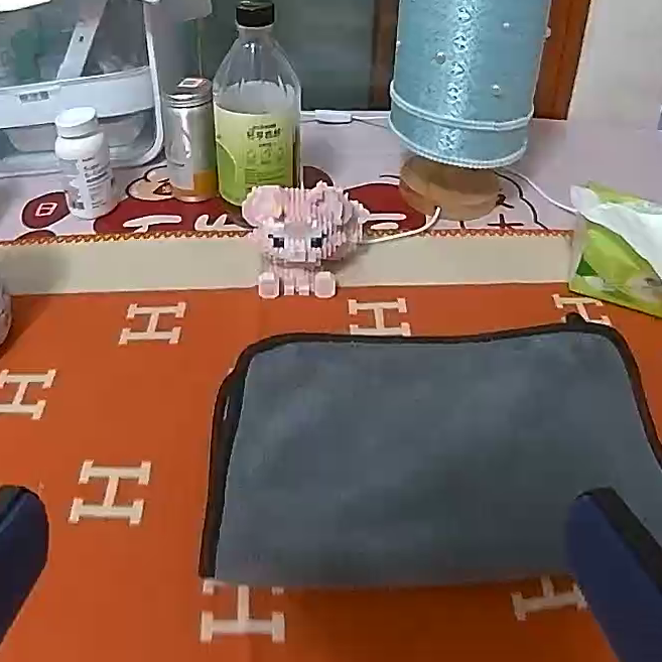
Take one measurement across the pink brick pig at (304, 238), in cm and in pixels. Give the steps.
True size ≈ 8.4 cm
Endpoints: (302, 186), (308, 292)
Size in the image = √((308 − 302)² + (292 − 186)²) = 106 px
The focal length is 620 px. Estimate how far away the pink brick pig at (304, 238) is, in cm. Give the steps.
Depth = focal length × true size ÷ size in the image = 620 × 8.4 ÷ 106 = 49.1 cm
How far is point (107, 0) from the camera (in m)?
0.504
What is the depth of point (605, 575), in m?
0.093
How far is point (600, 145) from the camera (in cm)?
70.4
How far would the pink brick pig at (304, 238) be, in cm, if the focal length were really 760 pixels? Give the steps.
Depth = focal length × true size ÷ size in the image = 760 × 8.4 ÷ 106 = 60.2 cm
